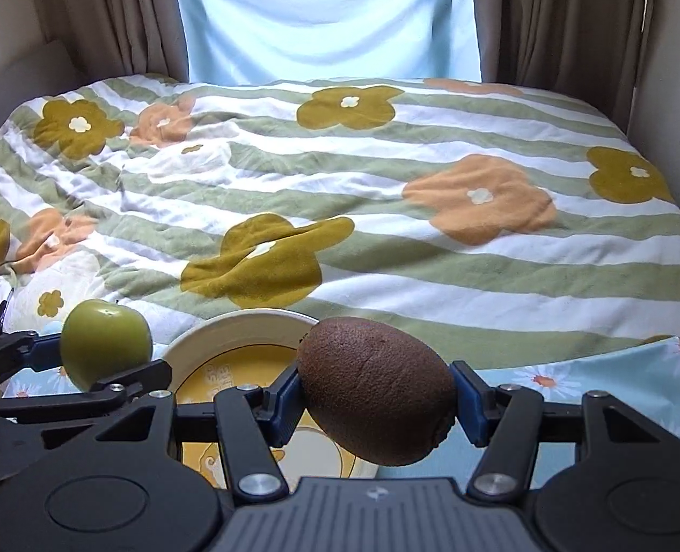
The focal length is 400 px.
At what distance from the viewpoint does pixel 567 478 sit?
0.05 meters

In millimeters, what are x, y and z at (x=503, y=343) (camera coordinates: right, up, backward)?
(224, -95, -516)

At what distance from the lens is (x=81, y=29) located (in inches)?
44.49

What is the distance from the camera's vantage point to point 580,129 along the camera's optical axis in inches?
34.54

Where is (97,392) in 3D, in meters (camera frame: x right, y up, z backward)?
(-0.097, -0.046, -0.133)

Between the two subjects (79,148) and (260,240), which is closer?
(260,240)

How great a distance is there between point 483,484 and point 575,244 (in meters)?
0.68

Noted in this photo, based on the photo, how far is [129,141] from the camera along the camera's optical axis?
1060 millimetres

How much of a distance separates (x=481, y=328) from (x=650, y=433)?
19.77 inches

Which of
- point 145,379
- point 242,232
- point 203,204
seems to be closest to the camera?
point 145,379

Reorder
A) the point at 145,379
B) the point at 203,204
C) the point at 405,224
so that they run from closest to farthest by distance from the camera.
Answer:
the point at 145,379
the point at 405,224
the point at 203,204

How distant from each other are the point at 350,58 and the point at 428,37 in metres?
0.30

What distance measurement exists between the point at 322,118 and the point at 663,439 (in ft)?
3.35

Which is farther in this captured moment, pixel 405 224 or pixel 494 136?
pixel 494 136

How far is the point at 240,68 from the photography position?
1.43 metres

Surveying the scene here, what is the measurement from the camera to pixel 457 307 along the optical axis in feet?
1.88

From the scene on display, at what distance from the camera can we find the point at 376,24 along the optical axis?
123.1 cm

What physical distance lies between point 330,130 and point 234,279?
1.602 feet

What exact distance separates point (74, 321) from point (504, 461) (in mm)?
206

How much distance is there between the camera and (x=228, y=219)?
30.87 inches

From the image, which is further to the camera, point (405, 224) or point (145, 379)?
point (405, 224)

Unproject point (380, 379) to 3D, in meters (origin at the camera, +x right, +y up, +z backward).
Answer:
(0.011, -0.030, -0.113)

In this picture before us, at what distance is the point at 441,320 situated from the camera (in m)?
0.56
